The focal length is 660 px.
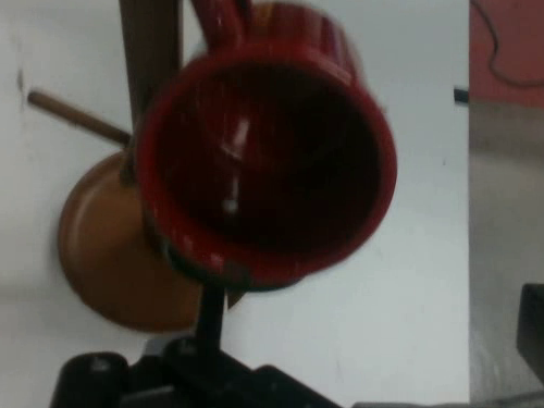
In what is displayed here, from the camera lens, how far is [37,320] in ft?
1.511

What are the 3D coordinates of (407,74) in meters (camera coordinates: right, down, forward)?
(0.121, -0.117, 0.591)

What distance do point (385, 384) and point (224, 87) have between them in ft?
0.868

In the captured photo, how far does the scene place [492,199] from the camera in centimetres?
119.2

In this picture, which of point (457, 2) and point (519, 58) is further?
point (519, 58)

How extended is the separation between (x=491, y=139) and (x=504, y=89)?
0.099 meters

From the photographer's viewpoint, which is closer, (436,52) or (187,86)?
(187,86)

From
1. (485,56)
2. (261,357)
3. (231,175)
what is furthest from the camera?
(485,56)

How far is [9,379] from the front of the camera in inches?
17.46

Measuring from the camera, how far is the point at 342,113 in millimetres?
304

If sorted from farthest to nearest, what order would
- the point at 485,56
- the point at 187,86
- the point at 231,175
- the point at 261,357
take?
1. the point at 485,56
2. the point at 261,357
3. the point at 231,175
4. the point at 187,86

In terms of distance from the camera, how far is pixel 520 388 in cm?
106.6

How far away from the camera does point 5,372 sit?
44.5 cm

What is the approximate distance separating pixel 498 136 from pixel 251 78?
3.387 feet

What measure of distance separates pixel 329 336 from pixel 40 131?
0.276 metres

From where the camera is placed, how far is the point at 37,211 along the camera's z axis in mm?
492

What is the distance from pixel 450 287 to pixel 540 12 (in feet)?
2.414

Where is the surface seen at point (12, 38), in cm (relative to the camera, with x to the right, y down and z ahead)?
(-21.9, -14.0, 55.2)

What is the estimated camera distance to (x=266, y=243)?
292mm

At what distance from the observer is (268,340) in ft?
1.564

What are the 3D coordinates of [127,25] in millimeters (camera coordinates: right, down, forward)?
(-56, -70, 254)

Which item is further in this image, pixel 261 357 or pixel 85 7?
pixel 85 7

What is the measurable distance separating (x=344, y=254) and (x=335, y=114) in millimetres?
75
